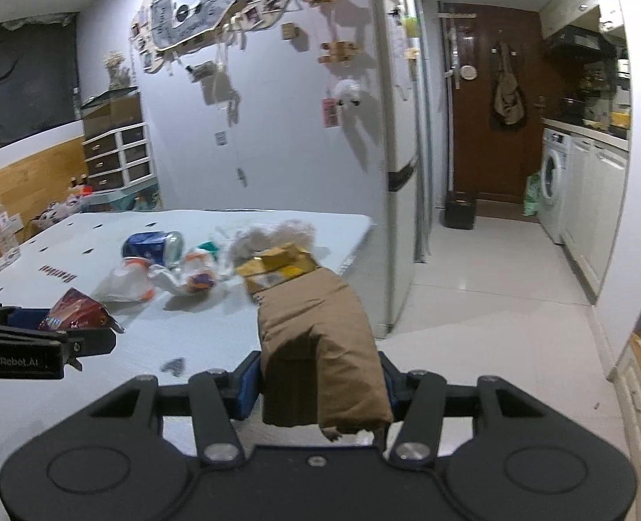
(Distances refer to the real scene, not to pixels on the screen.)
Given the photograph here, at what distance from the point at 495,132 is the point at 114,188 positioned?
2929mm

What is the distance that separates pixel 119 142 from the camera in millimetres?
1230

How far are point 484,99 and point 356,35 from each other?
2.159 metres

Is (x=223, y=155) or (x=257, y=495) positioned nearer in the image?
(x=257, y=495)

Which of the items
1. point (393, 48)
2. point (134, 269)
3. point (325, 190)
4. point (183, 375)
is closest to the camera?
point (183, 375)

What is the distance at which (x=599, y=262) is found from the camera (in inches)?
49.07

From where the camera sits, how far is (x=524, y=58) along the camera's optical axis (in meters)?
2.076

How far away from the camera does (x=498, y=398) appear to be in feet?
0.249

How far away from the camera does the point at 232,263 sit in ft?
1.462

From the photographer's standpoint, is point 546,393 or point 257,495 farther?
point 546,393

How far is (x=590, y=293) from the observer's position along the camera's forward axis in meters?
1.364

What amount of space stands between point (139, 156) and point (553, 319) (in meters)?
2.182

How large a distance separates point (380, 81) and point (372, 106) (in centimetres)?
9.0

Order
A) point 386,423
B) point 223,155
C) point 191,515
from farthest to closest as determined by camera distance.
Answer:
point 223,155 → point 386,423 → point 191,515

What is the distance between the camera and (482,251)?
200.7 cm

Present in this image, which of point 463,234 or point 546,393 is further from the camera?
point 463,234

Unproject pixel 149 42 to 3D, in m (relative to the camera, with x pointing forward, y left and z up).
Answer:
(1.127, 0.793, 1.032)

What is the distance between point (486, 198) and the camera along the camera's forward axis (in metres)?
2.797

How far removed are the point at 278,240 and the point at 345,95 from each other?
70.6cm

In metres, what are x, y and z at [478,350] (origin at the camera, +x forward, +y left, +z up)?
(1.233, -0.666, -0.373)

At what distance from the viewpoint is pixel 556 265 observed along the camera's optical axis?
174.4 cm

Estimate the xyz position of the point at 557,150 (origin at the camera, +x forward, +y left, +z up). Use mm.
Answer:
(1839, -1733, 832)

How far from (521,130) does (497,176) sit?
1.676ft
